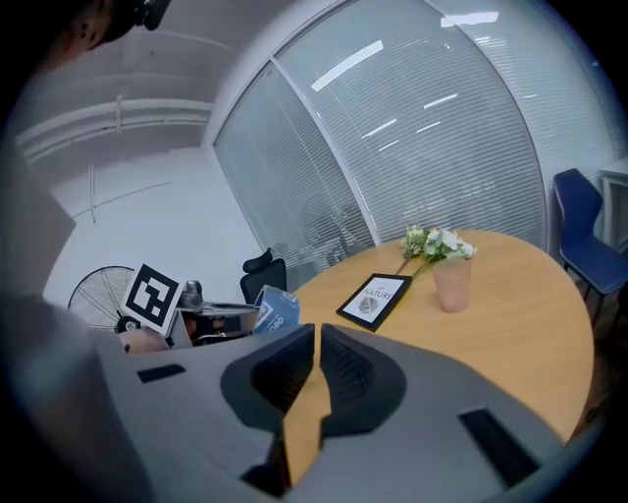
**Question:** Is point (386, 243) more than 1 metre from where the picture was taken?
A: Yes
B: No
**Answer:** B

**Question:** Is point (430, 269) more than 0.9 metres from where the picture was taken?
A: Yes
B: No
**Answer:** B

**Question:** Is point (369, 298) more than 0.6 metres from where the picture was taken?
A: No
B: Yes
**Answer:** A

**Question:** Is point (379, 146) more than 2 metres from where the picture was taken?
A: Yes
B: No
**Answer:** B

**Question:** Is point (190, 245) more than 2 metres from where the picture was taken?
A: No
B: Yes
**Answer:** A

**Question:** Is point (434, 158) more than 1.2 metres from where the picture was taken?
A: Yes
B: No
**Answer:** B

